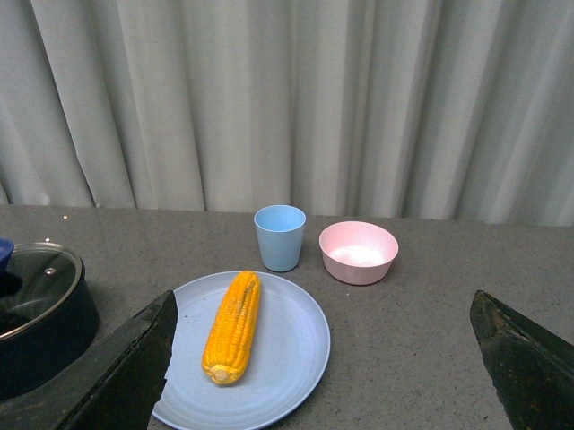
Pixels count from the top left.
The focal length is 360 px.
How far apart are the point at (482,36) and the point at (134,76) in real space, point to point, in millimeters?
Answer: 550 millimeters
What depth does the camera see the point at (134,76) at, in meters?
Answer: 0.572 meters
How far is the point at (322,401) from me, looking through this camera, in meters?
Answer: 0.373 meters
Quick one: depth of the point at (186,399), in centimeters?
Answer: 36.6 centimeters
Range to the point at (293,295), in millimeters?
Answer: 483 millimeters
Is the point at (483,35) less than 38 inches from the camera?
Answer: yes
